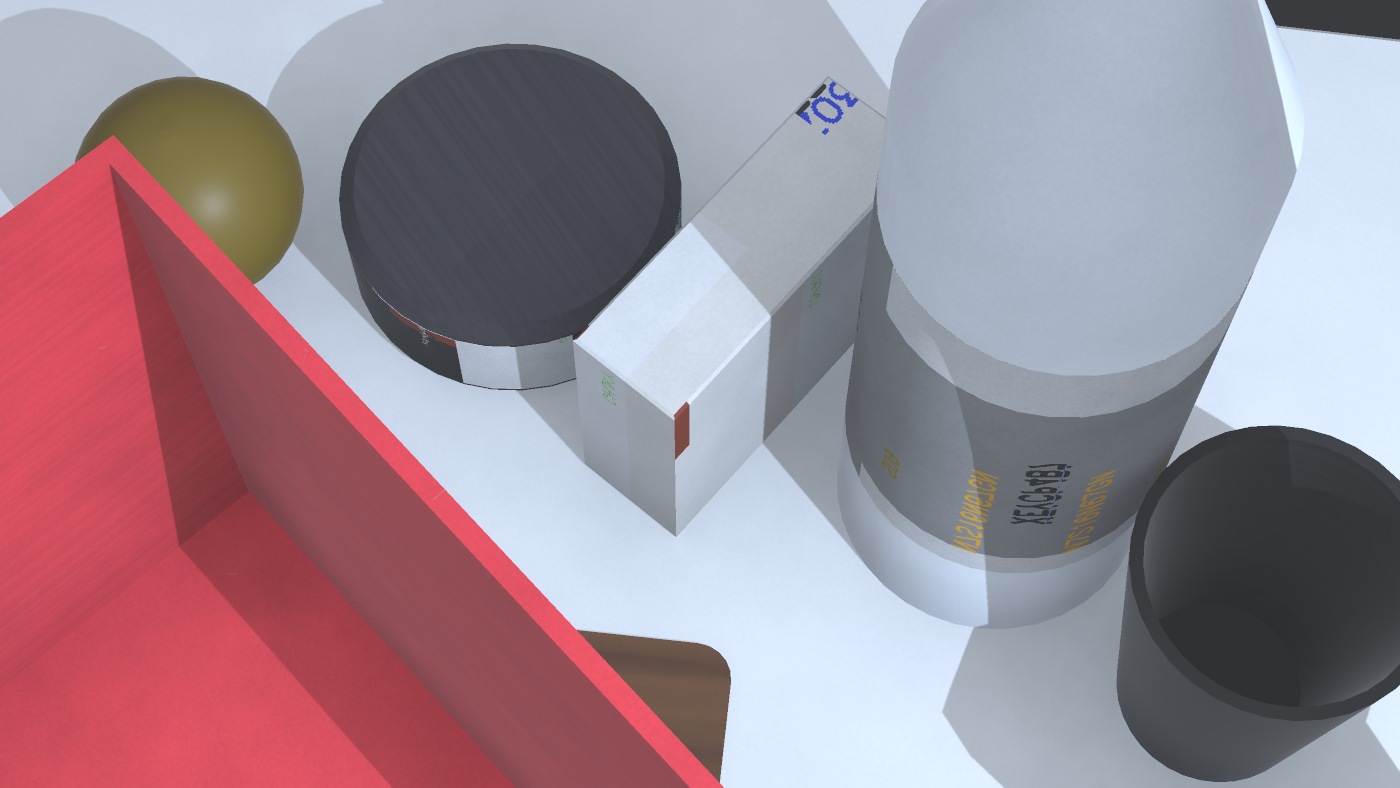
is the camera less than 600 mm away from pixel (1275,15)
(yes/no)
no

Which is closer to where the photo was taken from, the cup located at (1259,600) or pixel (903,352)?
pixel (903,352)

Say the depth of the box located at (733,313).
578 mm

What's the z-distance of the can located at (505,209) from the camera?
633 mm

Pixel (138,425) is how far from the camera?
569 mm

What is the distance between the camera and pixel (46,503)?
565 mm

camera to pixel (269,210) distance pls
627 mm

